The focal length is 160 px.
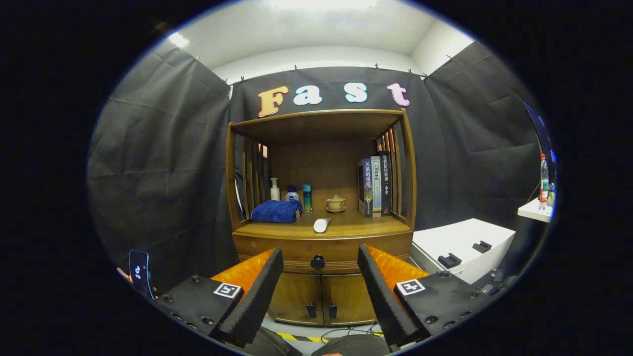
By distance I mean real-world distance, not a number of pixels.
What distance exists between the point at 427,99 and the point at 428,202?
3.620ft

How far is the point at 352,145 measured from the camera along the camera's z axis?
0.799 metres

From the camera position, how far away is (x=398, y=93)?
109.4cm

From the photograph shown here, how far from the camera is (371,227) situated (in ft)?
1.588

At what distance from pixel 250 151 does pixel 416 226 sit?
130.5 centimetres

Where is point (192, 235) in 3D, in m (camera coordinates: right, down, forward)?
(-0.799, 0.362, 0.724)

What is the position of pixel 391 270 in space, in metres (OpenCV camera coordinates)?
(0.050, 0.070, 0.091)

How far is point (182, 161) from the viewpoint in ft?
2.395

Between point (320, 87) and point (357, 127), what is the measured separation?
922 millimetres

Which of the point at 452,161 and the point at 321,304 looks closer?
the point at 321,304

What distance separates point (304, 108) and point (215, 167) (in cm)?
89.4

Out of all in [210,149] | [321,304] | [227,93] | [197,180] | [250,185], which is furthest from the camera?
[227,93]

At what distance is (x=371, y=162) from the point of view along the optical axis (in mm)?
593

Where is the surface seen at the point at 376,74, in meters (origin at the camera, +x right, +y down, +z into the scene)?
(0.520, -1.183, 1.102)

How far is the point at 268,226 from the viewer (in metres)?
0.527

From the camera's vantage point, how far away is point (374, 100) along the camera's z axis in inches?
44.02

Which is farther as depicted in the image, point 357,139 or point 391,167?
point 357,139

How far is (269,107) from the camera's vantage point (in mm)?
1219

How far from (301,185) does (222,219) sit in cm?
74.4

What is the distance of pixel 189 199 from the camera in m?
0.768

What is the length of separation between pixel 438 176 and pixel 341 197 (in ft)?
3.064

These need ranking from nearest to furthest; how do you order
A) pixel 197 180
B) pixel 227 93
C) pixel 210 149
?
1. pixel 197 180
2. pixel 210 149
3. pixel 227 93

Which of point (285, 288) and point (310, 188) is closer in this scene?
point (285, 288)
